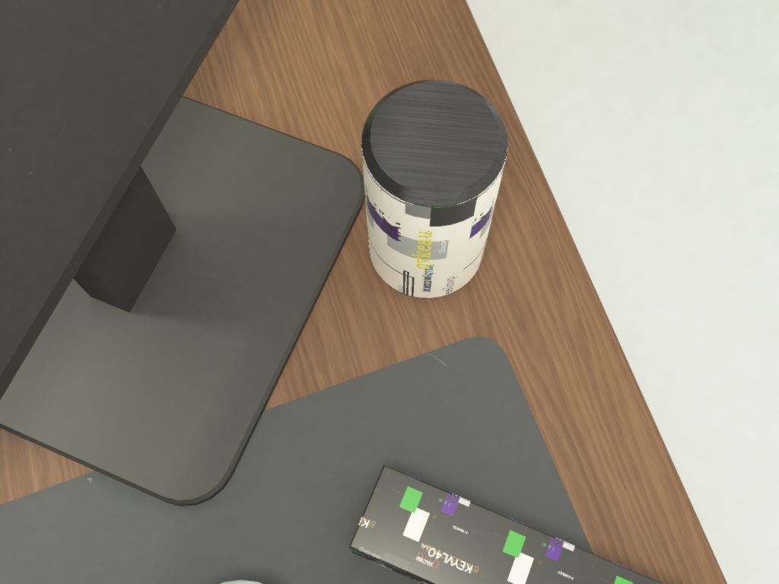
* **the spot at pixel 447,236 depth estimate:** 40.3 centimetres.
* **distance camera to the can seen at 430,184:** 37.1 centimetres.
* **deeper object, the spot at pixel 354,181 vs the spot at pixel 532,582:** The spot at pixel 354,181.
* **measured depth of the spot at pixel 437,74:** 53.7 centimetres.
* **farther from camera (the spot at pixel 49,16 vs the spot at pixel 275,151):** The spot at pixel 275,151.
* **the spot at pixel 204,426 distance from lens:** 44.5 centimetres.
